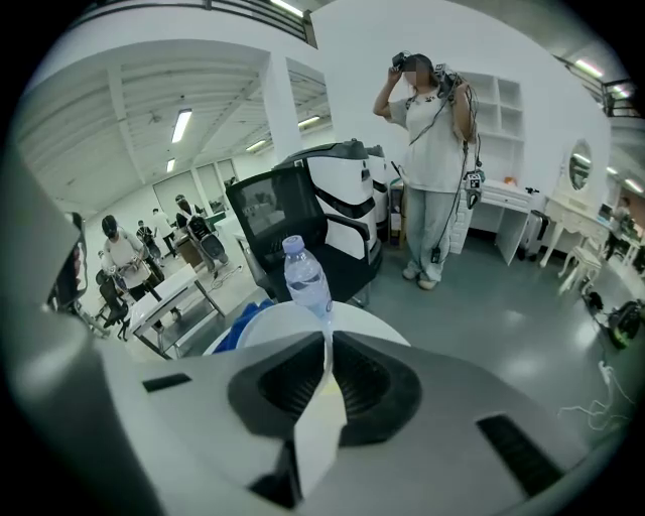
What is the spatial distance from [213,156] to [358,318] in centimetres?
651.9

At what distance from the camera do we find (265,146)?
14.891 feet

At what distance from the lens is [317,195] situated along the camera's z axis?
0.922 meters

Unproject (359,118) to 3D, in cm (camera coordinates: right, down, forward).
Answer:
(38.7, -176.8, 151.8)

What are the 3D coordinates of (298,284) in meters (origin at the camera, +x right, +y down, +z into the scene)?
(-0.048, 0.045, 0.235)

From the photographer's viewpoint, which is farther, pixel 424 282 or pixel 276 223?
pixel 424 282

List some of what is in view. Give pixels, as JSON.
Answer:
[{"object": "clear water bottle", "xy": [305, 283]}]

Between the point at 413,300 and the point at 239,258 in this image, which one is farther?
the point at 239,258

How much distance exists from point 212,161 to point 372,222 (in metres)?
6.276

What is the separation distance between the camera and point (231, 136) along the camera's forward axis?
323.6cm

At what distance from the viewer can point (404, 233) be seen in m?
1.545

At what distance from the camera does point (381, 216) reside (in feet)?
5.190

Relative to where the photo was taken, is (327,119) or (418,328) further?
(327,119)

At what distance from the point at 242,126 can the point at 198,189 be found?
9.772 ft

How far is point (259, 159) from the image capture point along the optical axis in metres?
4.946

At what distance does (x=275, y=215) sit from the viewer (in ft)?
2.579

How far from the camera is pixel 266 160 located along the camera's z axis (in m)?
4.988

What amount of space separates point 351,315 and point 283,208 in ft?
2.321
